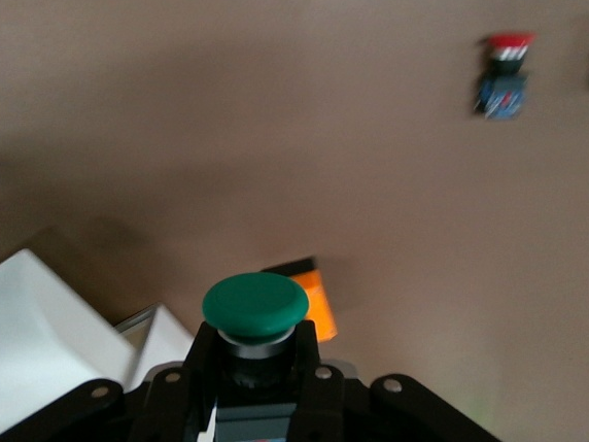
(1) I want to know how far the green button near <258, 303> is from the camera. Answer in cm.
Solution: About 14 cm.
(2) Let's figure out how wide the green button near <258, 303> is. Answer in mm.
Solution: About 37 mm.
